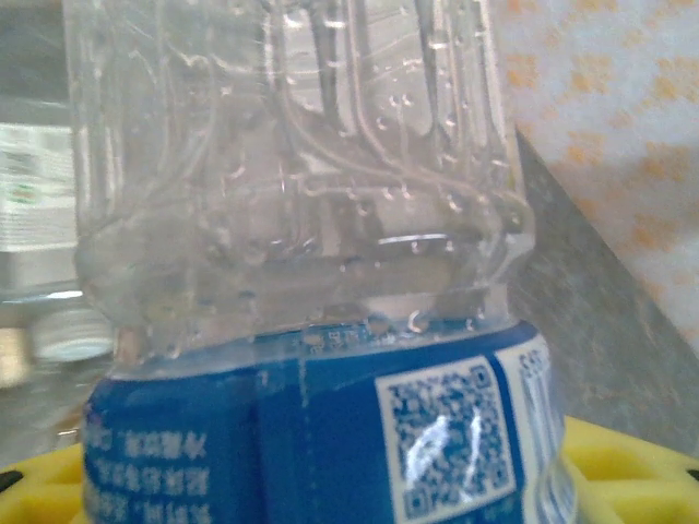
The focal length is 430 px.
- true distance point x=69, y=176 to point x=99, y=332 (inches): 3.8
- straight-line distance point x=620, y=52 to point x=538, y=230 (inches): 9.1
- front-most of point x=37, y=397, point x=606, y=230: point x=37, y=397
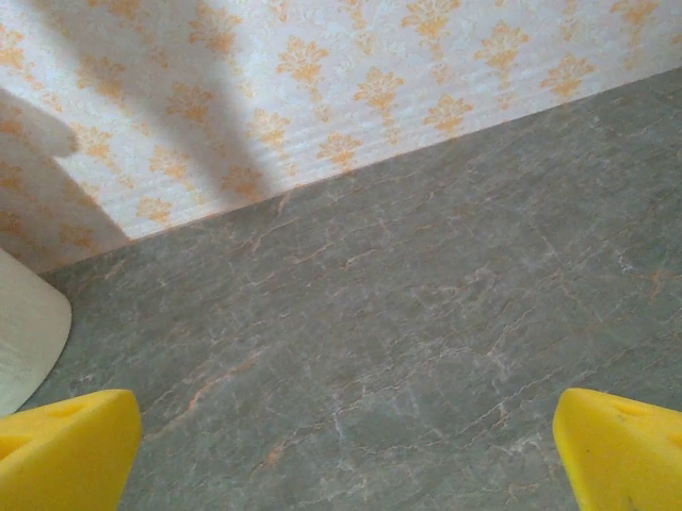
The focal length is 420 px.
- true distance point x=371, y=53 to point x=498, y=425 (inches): 15.2
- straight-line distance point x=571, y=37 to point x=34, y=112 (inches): 24.3
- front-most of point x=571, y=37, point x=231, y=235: point x=571, y=37
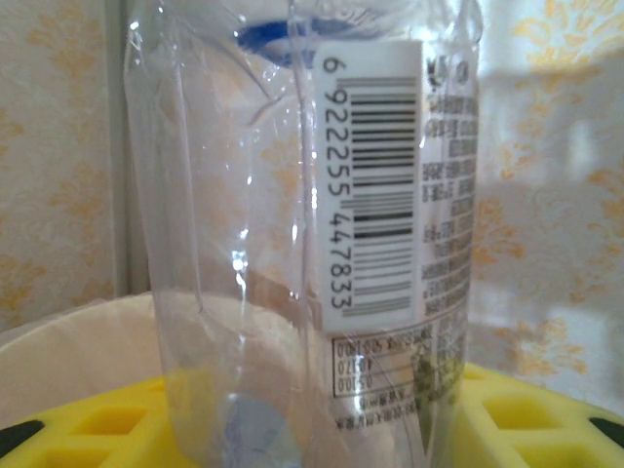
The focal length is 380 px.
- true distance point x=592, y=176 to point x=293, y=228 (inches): 9.0
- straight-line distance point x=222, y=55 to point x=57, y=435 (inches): 2.7
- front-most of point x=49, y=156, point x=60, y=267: point x=49, y=156
